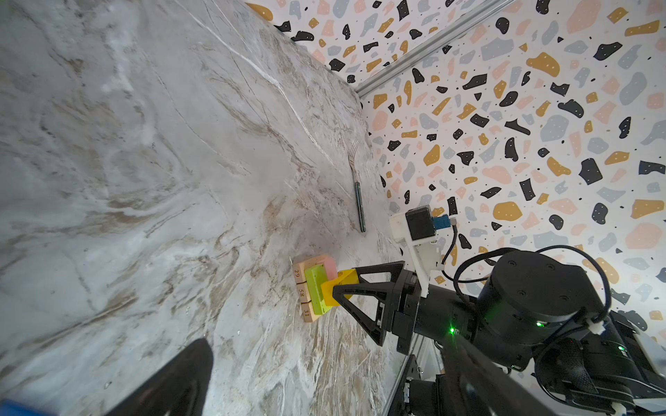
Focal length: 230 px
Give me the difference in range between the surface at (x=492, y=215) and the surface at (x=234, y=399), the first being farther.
44.9 centimeters.
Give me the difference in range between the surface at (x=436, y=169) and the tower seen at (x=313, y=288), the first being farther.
40.8 centimeters.
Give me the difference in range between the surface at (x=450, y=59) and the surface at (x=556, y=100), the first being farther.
8.9 centimeters.
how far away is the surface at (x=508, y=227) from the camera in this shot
66.3 centimeters.
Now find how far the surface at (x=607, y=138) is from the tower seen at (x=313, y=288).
76.2 centimeters.
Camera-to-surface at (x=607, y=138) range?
55.0 centimeters.
